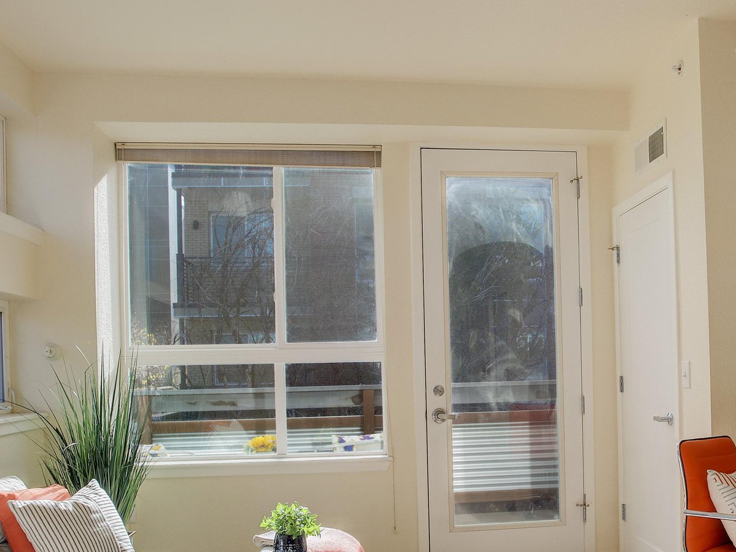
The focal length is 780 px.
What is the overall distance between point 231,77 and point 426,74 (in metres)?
1.07

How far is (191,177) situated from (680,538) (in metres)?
3.46

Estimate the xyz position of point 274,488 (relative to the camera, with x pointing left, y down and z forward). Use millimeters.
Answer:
(535, 1243, 4541)

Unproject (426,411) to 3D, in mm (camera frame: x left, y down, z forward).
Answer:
(-357, 822, 4645)

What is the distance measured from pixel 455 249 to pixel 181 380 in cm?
180

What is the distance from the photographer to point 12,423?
13.3 feet

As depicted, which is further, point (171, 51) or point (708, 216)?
point (171, 51)

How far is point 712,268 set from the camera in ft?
11.3

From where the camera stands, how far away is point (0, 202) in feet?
15.0

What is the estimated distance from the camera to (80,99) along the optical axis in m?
4.62

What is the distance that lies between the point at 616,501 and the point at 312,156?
111 inches

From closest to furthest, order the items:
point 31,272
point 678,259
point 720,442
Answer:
point 720,442 → point 678,259 → point 31,272

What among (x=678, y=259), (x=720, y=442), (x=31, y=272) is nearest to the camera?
(x=720, y=442)

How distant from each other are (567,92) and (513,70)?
0.43 meters

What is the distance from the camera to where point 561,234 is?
4768 millimetres

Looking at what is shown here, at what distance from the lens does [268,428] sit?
473 cm

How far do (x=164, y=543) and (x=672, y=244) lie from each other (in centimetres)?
326

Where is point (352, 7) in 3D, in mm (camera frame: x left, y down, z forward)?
(42, -1176, 3703)

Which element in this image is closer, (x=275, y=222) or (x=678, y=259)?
(x=678, y=259)

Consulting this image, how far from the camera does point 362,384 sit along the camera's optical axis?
4.76m

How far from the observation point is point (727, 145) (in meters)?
3.53

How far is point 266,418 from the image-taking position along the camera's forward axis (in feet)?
15.5

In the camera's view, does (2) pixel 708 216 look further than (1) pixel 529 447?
No
